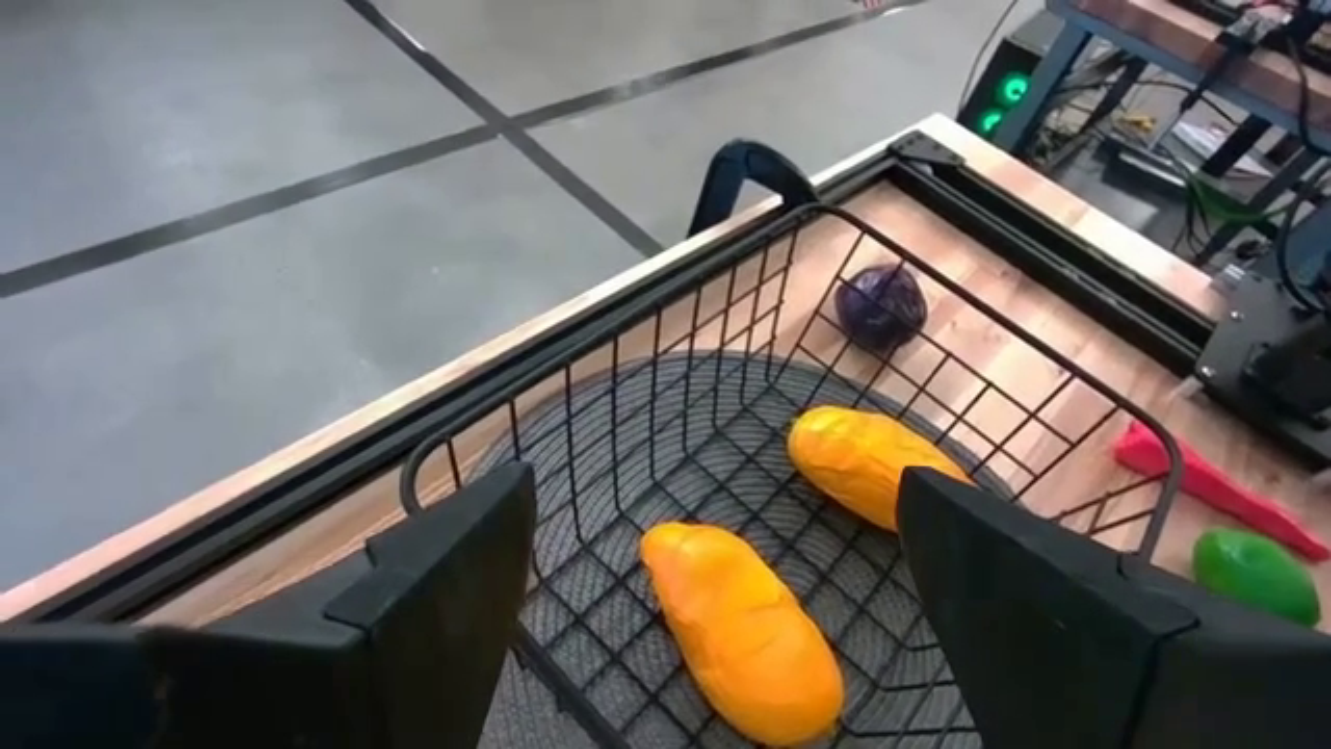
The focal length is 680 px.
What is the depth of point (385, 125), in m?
1.931
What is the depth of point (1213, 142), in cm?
227.1
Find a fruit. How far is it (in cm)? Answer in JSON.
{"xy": [760, 658], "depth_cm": 28.3}
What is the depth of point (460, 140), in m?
1.956
